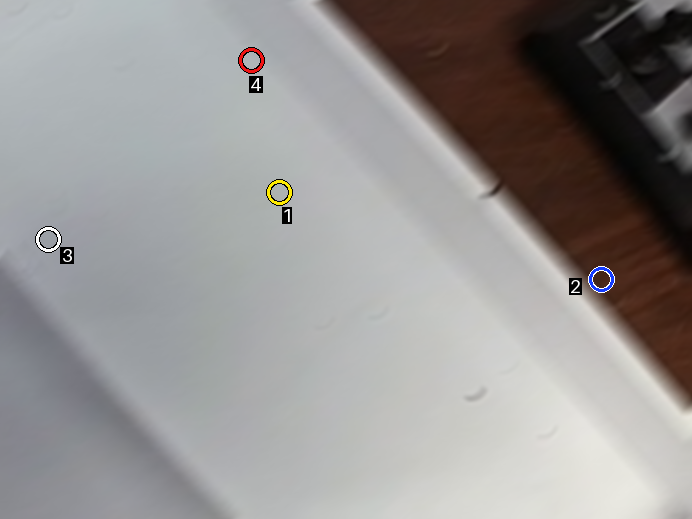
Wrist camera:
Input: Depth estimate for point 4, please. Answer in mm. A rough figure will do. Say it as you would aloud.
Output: two hundred thirty-seven millimetres
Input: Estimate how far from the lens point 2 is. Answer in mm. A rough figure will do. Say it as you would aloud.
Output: two hundred fifty-three millimetres
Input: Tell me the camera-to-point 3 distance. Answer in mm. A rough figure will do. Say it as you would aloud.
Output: two hundred eight millimetres
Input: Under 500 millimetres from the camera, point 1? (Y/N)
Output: Y
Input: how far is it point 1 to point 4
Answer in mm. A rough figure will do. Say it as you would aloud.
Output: forty-four millimetres
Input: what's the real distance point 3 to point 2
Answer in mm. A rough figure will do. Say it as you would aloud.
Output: one hundred seventy-two millimetres
